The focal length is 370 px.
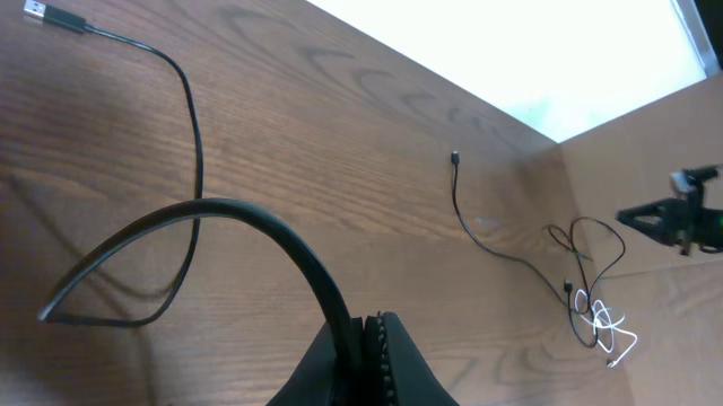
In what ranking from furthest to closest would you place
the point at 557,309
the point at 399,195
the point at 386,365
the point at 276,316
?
the point at 557,309, the point at 399,195, the point at 276,316, the point at 386,365

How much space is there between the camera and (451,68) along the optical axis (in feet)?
2.448

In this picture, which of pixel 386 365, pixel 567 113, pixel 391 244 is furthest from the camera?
pixel 567 113

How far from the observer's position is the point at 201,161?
1.206ft

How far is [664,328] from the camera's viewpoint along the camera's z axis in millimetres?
881

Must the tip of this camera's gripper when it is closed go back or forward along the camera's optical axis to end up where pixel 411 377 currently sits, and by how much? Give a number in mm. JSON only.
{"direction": "back", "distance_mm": 32}

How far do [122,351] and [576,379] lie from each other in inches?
31.80

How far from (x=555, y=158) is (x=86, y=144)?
109.9 centimetres

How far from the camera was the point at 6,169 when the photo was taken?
0.268 m

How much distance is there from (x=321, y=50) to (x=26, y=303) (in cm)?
44.8

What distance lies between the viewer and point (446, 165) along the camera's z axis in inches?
26.20

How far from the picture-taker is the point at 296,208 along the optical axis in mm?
425

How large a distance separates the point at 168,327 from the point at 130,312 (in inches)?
1.25

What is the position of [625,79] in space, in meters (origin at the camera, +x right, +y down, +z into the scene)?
(0.617, -0.294, 0.859)

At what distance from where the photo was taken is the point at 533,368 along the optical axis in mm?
648

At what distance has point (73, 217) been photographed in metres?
0.285

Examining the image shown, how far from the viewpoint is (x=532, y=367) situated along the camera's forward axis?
646mm

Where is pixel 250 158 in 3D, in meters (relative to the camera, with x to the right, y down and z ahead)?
(-0.126, -0.050, 0.405)

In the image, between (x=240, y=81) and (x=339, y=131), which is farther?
(x=339, y=131)

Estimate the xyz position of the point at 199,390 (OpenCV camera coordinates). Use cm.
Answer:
(-13.8, 15.7, 30.4)

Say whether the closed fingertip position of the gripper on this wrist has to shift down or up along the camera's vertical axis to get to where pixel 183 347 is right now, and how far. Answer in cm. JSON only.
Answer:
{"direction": "down", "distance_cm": 8.8}

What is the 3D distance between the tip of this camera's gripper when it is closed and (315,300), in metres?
0.320

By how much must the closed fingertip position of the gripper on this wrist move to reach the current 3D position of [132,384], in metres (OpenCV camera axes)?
(-0.176, 0.104, 0.182)

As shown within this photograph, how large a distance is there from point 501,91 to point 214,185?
71.0 cm

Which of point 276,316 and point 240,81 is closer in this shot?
point 276,316

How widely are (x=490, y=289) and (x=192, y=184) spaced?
50.5 cm
